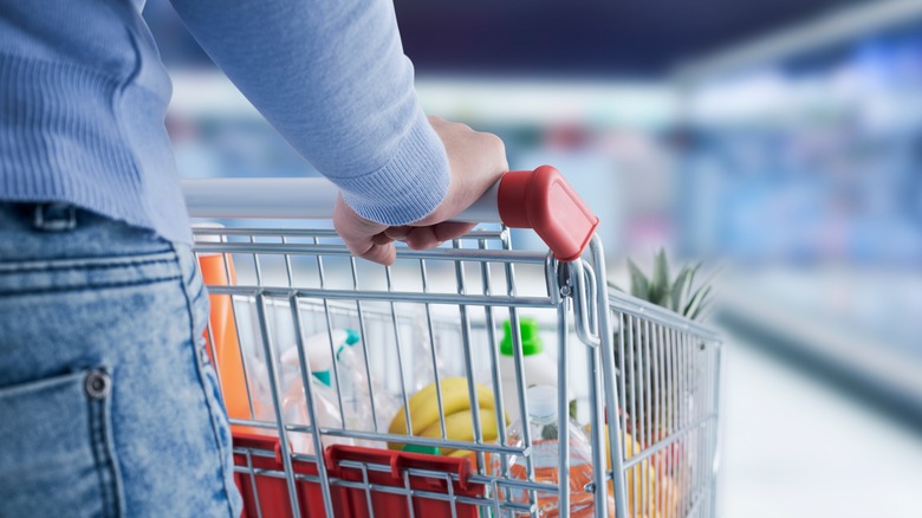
(1) distance from camera to the sweater cuff? A rough figure will do.
Solution: I'd estimate 37 in.
(2) Where along the depth axis is the spot at x=125, y=377, counting from the camera? A rough figure will do.
Solution: About 33 in.
(3) How distant is the bunch of bananas at x=452, y=415 from the sweater cuff at x=403, y=180? A rough figure will do.
Solution: It's about 19 in.
(4) Along the viewing direction, how far away is the orange plastic bottle at x=225, y=334? A rough figure will do.
Solution: The camera is 59 in from the orange plastic bottle at x=225, y=334.
(5) camera to the plastic bottle at x=318, y=388 distance pls
A rough figure will do.
Solution: The depth is 58 in.
(6) How far does the camera sit from the spot at x=15, y=154? A rough figure will do.
Solution: Depth: 32 in.
(7) What's nearer the camera in this picture, the spot at x=2, y=117 or the bunch of bananas?
Solution: The spot at x=2, y=117, by the look of it.
